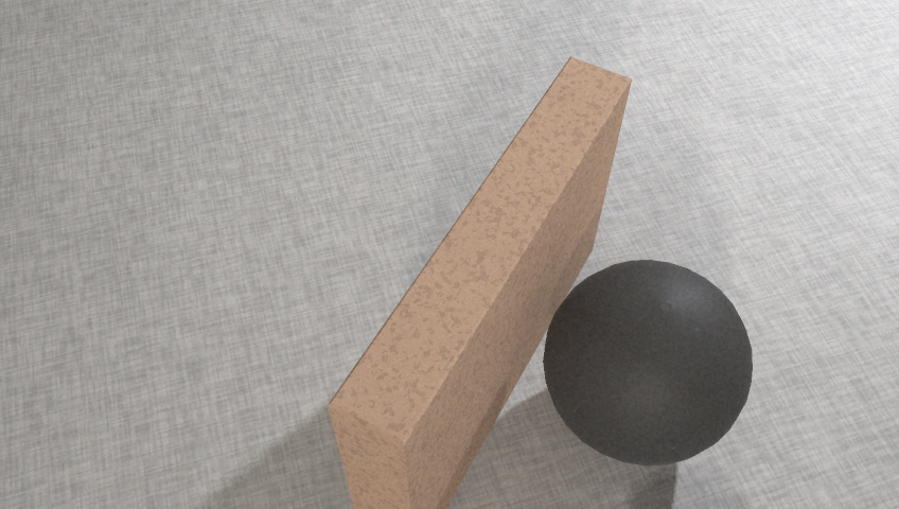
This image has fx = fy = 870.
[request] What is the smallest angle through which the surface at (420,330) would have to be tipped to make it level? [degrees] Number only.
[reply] 0
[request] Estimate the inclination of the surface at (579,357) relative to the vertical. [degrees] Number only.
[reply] 39
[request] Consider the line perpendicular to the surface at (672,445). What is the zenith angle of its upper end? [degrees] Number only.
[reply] 77
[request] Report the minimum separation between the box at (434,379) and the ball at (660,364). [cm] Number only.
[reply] 0.6
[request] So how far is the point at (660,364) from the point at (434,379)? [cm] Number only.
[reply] 8.3
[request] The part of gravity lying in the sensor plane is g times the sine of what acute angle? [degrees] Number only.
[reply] 36
